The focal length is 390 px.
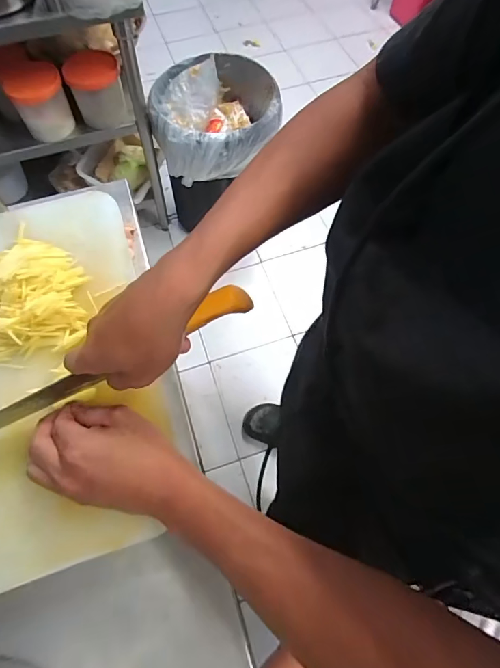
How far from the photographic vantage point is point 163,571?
38.8cm

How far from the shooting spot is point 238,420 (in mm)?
1279

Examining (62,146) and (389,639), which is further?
(62,146)

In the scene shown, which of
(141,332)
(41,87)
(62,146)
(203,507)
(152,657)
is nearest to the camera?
(141,332)

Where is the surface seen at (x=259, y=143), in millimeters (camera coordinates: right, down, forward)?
(26, -538, 1018)

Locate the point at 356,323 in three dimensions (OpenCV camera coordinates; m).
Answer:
(0.063, -0.011, 0.253)

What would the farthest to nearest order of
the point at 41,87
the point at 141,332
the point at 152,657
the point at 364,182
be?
the point at 41,87 → the point at 152,657 → the point at 141,332 → the point at 364,182

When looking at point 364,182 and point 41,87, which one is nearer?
point 364,182

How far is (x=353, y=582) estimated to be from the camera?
0.302 m

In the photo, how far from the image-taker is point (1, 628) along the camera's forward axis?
0.360 metres

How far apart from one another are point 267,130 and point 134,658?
1044 mm

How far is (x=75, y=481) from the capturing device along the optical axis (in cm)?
32.2

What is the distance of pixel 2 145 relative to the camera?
966 mm

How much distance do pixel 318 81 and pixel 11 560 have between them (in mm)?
2247

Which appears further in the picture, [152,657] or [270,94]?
[270,94]

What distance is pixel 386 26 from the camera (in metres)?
2.061

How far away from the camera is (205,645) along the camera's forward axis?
0.374 metres

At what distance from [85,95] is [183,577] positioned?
103.9cm

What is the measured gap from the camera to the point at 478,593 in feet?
1.420

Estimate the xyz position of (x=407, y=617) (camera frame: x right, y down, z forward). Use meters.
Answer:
(0.089, 0.159, 0.284)

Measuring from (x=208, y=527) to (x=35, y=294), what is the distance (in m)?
0.283

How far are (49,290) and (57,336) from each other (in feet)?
0.165

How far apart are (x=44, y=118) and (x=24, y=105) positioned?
5.9 cm
